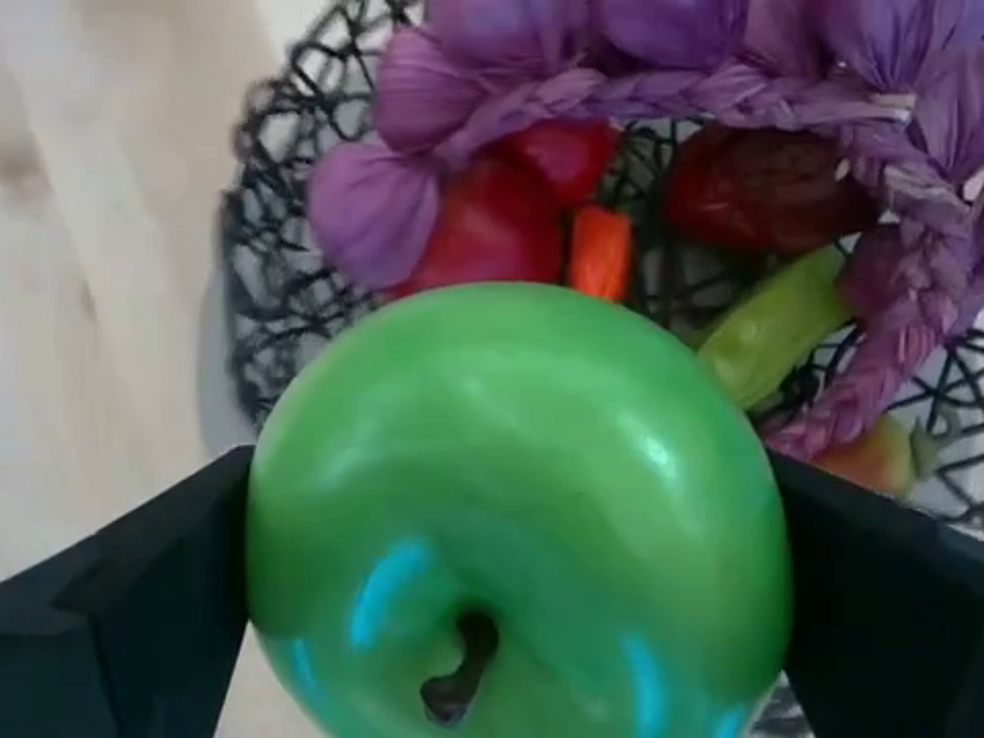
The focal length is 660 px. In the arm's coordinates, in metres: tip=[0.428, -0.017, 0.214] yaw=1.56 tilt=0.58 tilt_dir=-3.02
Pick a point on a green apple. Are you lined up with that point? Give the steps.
Green apple: pixel (521, 515)
Going straight down, the gripper lands at: (480, 477)
Error right in the image: about 0.004 m
Error up in the image: about -0.006 m
Image right, in the arm's axes = (cos(yaw), sin(yaw)) = (cos(1.56), sin(1.56)) = (0.011, 1.000)
Image up, in the arm's axes = (-sin(yaw), cos(yaw)) = (-1.000, 0.011)
Move = error right * image right + error up * image up = 0.004 * (0.011, 1.000) + (-0.006) * (-1.000, 0.011) = (0.006, 0.004) m
New position = tip + move = (0.428, -0.017) + (0.006, 0.004) = (0.434, -0.013) m
Distance to move = sqrt(0.006^2 + 0.004^2) = 0.007 m
Lined up (within 0.02 m)? 0.007 < 0.02, so yes
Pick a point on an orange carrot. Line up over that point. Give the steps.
Orange carrot: pixel (599, 253)
Going straight down, the gripper lands at: (480, 477)
Error right in the image: about 0.050 m
Error up in the image: about 0.096 m
Image right, in the arm's axes = (cos(yaw), sin(yaw)) = (cos(1.56), sin(1.56)) = (0.011, 1.000)
Image up, in the arm's axes = (-sin(yaw), cos(yaw)) = (-1.000, 0.011)
Move = error right * image right + error up * image up = 0.050 * (0.011, 1.000) + 0.096 * (-1.000, 0.011) = (-0.095, 0.051) m
New position = tip + move = (0.428, -0.017) + (-0.095, 0.051) = (0.333, 0.034) m
Distance to move = sqrt((-0.095)^2 + 0.051^2) = 0.108 m
Lined up to begin with (within 0.02 m)? 0.108 >= 0.02, so no
